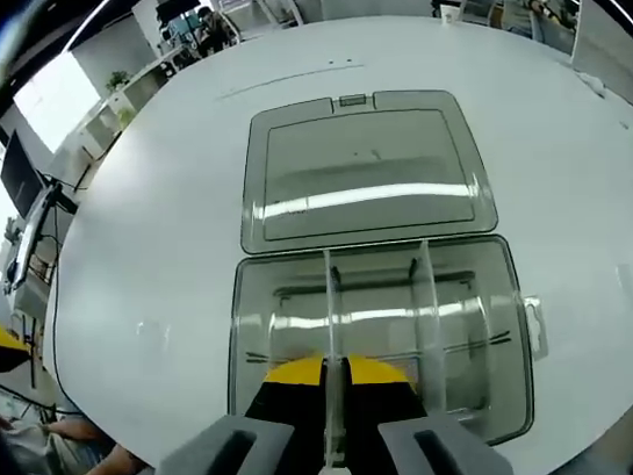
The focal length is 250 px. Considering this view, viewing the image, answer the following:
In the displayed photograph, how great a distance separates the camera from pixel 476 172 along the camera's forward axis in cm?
13.4

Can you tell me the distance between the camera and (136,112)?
2519 millimetres

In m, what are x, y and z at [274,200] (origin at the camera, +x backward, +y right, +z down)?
(-0.164, -0.028, -0.025)

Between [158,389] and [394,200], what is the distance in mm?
253

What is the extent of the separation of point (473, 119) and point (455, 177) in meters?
0.18

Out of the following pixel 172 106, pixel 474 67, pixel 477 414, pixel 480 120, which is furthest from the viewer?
pixel 172 106

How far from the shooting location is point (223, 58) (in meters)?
0.65

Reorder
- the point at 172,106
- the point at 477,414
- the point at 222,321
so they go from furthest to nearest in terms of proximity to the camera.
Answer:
1. the point at 172,106
2. the point at 222,321
3. the point at 477,414

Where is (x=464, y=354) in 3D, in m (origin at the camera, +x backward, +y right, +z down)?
(-0.126, 0.097, 0.077)

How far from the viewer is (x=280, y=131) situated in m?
0.17

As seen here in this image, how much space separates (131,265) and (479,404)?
1.217ft

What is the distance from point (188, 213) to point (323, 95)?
242 mm

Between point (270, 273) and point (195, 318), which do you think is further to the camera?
point (195, 318)

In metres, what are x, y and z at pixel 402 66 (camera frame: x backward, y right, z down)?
(-0.329, 0.144, -0.299)

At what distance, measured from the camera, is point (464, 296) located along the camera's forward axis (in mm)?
145

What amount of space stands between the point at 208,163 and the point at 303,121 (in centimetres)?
17.9

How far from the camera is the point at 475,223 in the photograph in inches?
4.91

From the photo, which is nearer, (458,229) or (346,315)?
(458,229)

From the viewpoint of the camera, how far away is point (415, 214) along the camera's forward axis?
0.452 ft

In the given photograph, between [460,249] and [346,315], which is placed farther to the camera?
[346,315]

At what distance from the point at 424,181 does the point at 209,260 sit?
190 millimetres

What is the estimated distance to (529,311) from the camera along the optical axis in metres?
0.12

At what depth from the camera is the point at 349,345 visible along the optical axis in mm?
149
